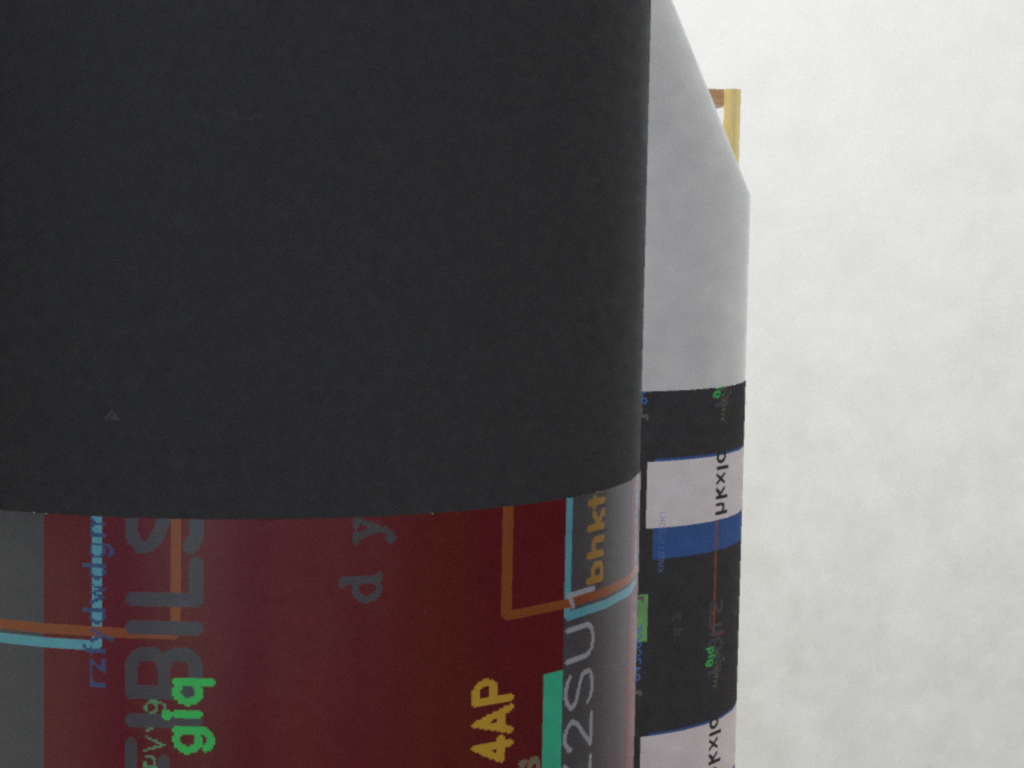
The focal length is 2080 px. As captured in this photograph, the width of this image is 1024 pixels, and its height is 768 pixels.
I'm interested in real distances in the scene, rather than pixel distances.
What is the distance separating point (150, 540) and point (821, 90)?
228.1cm

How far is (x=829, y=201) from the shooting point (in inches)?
95.20

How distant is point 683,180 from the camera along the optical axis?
0.381m

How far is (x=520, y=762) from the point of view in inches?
7.93

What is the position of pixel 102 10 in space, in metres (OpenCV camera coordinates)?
(-0.036, -0.033, 0.183)

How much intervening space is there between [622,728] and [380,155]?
0.069 meters

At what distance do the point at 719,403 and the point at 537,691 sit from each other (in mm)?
194

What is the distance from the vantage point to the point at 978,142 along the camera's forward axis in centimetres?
242.5

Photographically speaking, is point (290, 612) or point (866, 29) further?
point (866, 29)

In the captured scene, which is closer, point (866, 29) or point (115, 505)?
point (115, 505)

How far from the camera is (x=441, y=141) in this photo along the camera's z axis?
190 millimetres

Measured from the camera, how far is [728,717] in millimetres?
405

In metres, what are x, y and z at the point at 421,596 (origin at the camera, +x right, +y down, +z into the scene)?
(-0.008, 0.020, 0.193)

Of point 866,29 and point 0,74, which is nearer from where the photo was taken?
point 0,74

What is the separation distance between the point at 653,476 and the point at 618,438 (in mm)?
169

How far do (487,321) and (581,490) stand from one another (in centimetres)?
2.2

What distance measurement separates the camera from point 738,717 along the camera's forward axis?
2.464 meters

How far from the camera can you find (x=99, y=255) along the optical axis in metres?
0.185

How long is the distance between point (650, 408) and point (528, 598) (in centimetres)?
18.2

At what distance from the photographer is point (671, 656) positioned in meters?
0.387

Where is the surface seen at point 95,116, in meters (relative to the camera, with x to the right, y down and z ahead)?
(-0.037, -0.024, 0.184)
